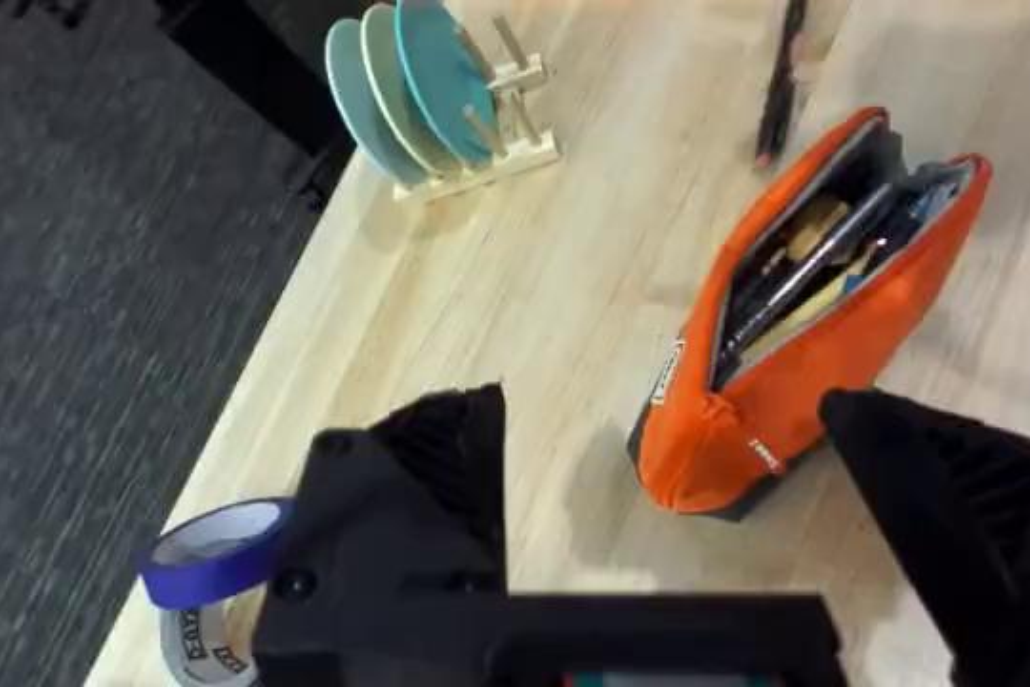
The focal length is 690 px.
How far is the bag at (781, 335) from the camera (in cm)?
36.8
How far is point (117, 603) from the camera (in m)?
1.615
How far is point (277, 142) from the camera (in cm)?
180.7
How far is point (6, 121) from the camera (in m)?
2.273
